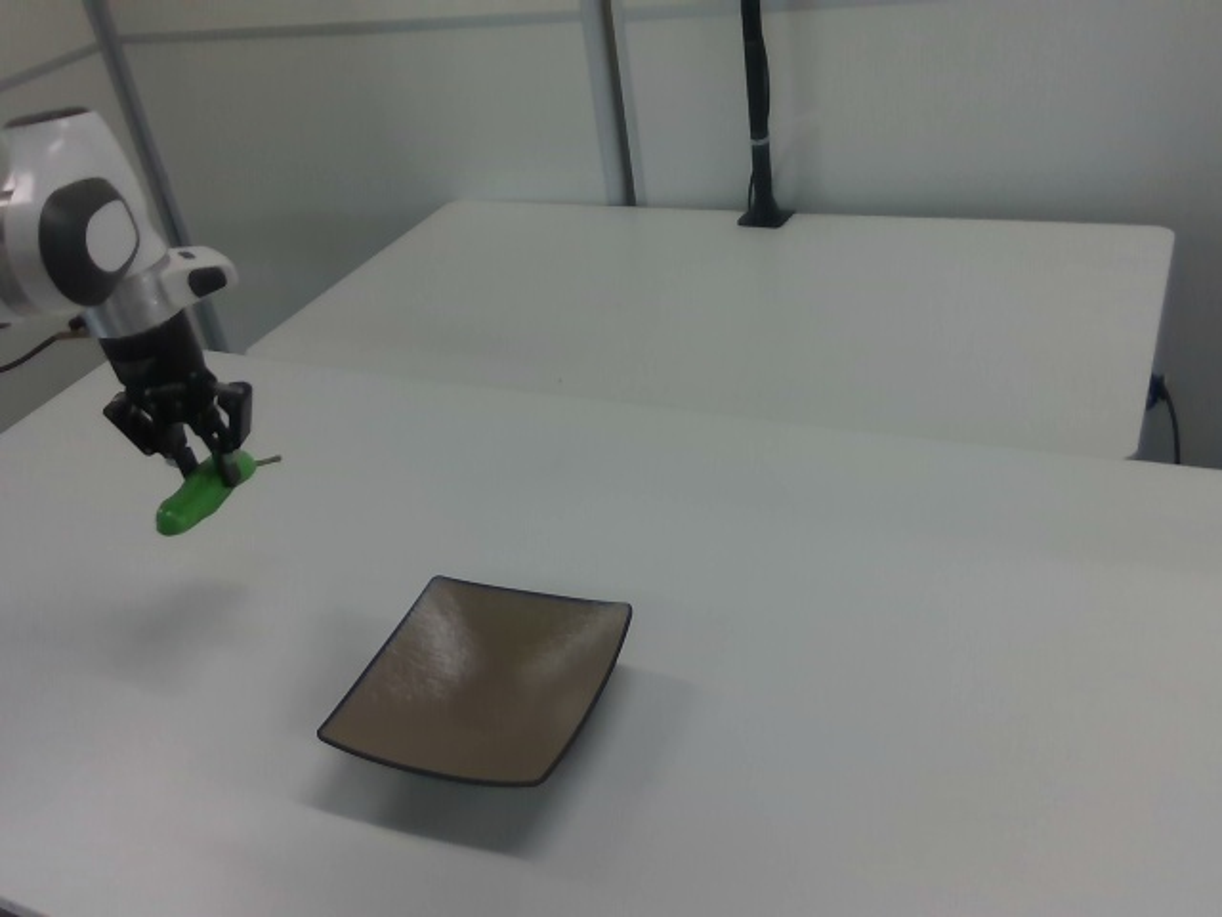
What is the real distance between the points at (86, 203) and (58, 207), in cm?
2.3
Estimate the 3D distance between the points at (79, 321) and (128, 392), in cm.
8.9
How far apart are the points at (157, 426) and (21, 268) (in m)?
0.246
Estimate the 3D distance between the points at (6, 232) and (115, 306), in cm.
13.2
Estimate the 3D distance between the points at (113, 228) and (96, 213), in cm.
2.3
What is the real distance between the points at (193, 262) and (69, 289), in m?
0.153
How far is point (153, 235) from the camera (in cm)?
96.7
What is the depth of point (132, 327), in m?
0.963
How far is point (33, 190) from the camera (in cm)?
84.2
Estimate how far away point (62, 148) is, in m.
0.874
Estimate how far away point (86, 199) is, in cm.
85.8
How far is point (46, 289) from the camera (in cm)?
84.0
